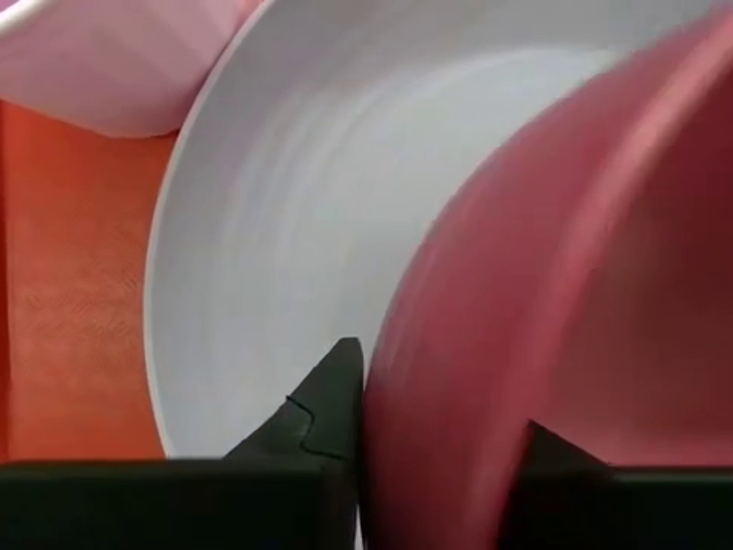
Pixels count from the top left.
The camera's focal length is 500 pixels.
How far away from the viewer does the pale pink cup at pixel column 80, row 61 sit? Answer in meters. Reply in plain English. Estimated at 0.097 m.
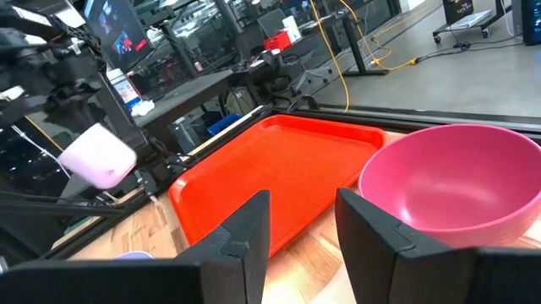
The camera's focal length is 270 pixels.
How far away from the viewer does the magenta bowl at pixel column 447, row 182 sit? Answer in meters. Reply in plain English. Estimated at 0.308 m.
